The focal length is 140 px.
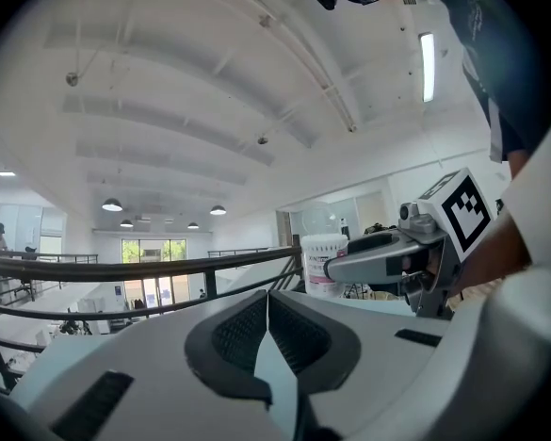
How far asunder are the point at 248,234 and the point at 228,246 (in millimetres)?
1507

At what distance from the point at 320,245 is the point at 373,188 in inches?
205.17

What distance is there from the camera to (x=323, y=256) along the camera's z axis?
0.15 m

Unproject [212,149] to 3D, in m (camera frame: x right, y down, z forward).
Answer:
(-1.768, -2.032, 3.546)

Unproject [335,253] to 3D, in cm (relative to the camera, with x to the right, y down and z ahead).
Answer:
(6.7, 3.6, 15.2)

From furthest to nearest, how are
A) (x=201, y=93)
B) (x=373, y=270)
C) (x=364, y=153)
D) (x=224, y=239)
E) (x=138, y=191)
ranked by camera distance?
(x=224, y=239) → (x=138, y=191) → (x=364, y=153) → (x=201, y=93) → (x=373, y=270)

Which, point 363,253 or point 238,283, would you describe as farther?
point 238,283

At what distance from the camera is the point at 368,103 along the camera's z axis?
2198 millimetres

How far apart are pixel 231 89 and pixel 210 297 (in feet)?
9.74

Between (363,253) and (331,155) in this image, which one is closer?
(363,253)

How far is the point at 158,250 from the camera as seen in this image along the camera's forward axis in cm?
510.3

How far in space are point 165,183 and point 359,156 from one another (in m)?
6.13

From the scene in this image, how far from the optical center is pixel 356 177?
3019 mm

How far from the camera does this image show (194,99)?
2.01m

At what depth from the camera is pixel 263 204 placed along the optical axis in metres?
4.89

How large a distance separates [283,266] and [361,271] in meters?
3.62

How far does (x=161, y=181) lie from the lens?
162.76 inches

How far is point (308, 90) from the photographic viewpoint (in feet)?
7.00

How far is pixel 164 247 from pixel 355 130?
26.662ft

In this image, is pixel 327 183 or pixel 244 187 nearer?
pixel 327 183

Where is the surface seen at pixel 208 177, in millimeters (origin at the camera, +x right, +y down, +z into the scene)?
(-2277, -1479, 4441)

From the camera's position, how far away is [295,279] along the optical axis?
3801 millimetres

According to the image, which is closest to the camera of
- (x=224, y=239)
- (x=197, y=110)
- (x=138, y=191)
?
(x=197, y=110)
